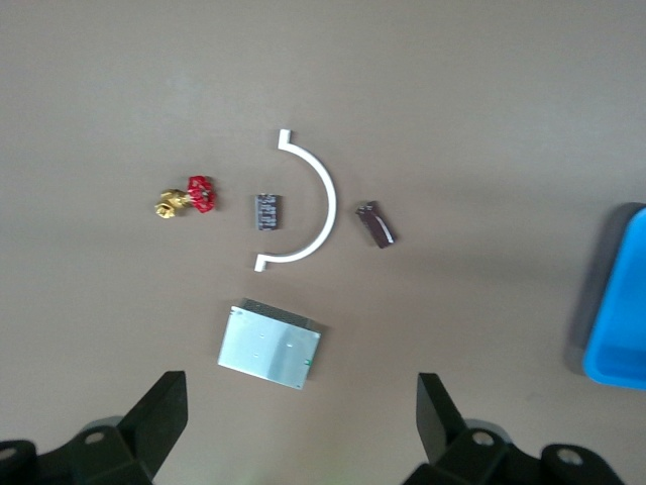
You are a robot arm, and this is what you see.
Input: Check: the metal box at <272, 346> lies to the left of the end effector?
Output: yes
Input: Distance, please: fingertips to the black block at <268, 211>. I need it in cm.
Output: About 39.2 cm.
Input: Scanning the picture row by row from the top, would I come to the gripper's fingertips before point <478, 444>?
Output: Yes.
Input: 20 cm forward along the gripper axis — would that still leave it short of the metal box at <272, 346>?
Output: yes
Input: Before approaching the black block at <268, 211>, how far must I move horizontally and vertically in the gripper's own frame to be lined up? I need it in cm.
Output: Left: 6.8 cm / up: 7.7 cm.
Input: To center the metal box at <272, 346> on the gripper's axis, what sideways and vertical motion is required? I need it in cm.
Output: Left: 6.9 cm / down: 11.6 cm.
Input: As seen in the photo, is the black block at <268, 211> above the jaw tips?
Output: Yes.
